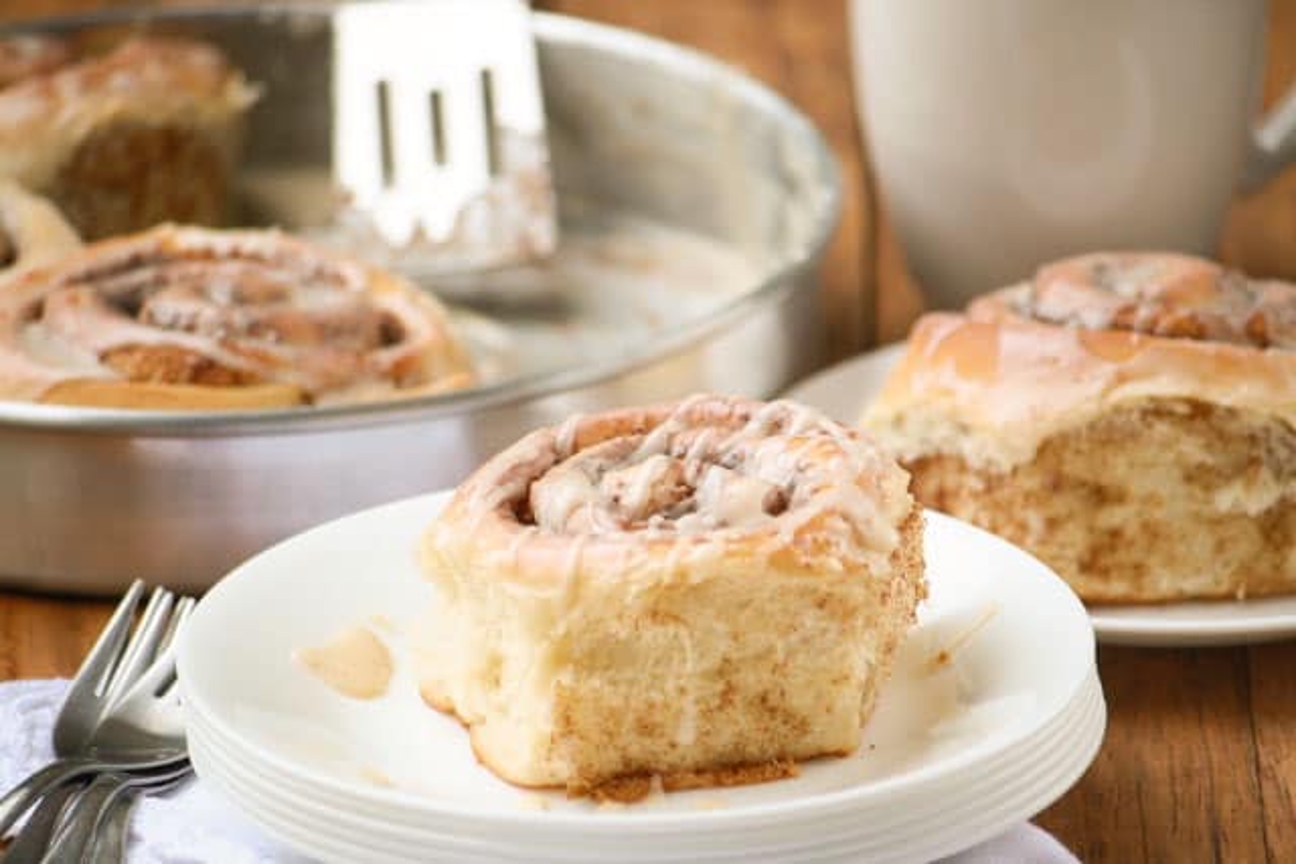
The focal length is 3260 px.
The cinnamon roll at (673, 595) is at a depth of 58 centimeters.
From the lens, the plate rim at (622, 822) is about 54 centimeters away.
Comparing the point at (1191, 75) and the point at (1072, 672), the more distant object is the point at (1191, 75).
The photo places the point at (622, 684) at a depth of 59 centimeters.
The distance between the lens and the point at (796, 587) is 59 centimeters.
